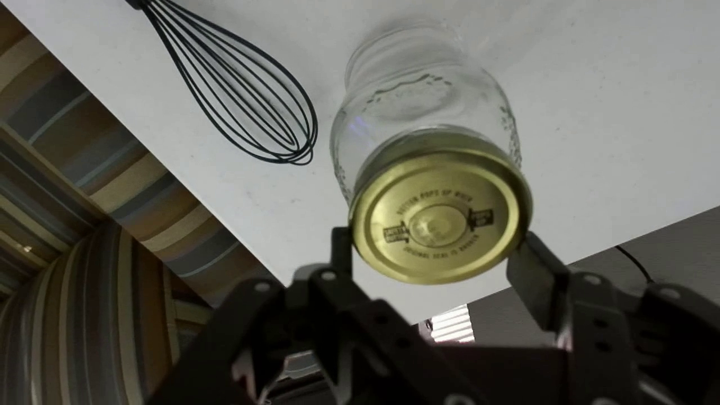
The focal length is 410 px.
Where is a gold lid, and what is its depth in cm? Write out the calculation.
Position in the image: (441, 210)
Edge pixels: (351, 206), (531, 206)
Size in pixels = 531 − 351 = 180 px
Real size ≈ 6.5 cm
Depth = focal length × real size ÷ size in pixels = 410 × 6.5 ÷ 180 = 14.8 cm
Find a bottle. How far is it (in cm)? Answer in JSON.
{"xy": [426, 142], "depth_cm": 14.6}
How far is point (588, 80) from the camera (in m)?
0.294
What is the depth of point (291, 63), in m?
0.296
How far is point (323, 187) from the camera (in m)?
0.350
